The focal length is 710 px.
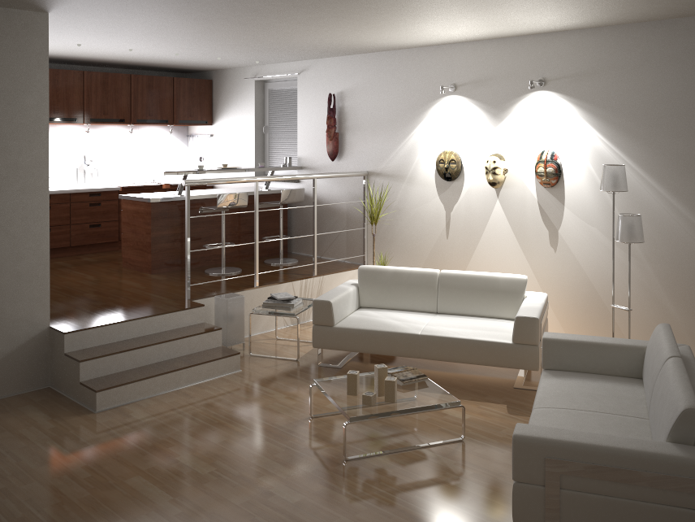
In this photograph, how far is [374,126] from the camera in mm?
7650

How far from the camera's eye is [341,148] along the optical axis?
805 centimetres

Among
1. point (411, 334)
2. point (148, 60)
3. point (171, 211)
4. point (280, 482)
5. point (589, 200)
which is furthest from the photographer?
point (148, 60)

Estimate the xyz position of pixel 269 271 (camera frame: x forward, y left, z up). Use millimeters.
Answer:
(7689, 823, -99)

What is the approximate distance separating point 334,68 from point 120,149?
338 centimetres

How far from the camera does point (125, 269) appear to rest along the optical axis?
25.6ft

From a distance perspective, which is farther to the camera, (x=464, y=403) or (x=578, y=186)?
(x=578, y=186)

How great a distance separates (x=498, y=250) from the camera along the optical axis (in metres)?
6.75

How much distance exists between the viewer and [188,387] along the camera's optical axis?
5.57 meters

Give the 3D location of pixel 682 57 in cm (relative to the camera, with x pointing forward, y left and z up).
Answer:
(530, -260, 156)

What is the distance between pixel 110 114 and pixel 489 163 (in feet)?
16.0

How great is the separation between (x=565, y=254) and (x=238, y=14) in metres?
3.45

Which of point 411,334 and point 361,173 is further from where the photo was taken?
point 361,173

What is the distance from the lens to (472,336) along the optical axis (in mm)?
5468

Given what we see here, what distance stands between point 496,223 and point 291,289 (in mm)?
2123

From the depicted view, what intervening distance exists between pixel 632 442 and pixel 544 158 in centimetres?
352

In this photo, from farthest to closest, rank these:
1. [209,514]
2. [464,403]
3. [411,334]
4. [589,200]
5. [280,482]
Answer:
[589,200], [411,334], [464,403], [280,482], [209,514]

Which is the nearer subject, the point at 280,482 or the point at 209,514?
the point at 209,514

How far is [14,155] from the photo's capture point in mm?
5139

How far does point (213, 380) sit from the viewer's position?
5.73 m

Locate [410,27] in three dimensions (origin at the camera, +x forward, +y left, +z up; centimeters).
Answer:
(575, -53, 195)

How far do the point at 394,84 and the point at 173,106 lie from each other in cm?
344

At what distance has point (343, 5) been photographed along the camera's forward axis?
4782 millimetres
